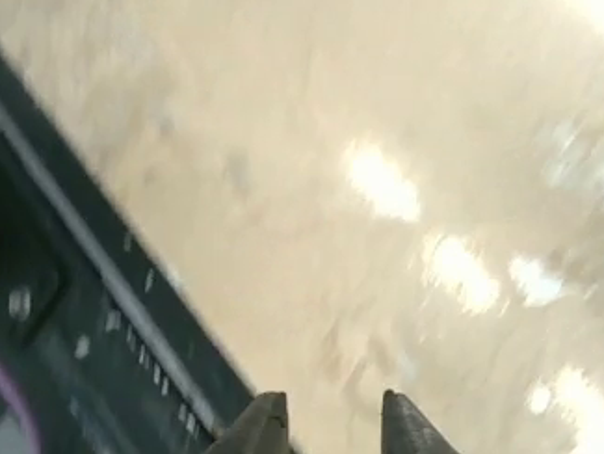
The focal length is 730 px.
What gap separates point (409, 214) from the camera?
32.2cm

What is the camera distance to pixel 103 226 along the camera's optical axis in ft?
1.410

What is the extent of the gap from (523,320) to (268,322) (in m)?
0.128

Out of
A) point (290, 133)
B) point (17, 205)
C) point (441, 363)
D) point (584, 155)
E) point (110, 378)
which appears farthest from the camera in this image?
point (17, 205)

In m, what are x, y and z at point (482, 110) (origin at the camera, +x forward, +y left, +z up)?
(0.307, -0.075, 0.047)

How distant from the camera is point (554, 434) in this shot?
279mm

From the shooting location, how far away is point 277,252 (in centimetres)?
36.0

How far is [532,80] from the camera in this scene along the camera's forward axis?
0.297m

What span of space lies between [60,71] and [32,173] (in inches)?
2.54

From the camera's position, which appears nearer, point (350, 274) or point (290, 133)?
point (350, 274)

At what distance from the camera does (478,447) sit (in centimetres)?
29.6

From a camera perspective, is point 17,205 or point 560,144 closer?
point 560,144

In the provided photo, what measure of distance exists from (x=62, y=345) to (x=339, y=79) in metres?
0.228

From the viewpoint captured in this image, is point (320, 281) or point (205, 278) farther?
point (205, 278)

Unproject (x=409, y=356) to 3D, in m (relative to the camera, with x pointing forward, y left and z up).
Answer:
(0.317, -0.048, -0.057)

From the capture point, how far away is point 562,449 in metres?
0.277

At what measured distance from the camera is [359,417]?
32.9 cm

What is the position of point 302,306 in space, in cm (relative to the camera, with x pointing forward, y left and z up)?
(35.0, 0.0, -3.8)

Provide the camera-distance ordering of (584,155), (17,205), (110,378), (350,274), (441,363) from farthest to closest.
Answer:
(17,205), (110,378), (350,274), (441,363), (584,155)

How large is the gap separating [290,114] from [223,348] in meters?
0.122

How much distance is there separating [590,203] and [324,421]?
15.4 cm

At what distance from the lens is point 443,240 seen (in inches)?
12.31
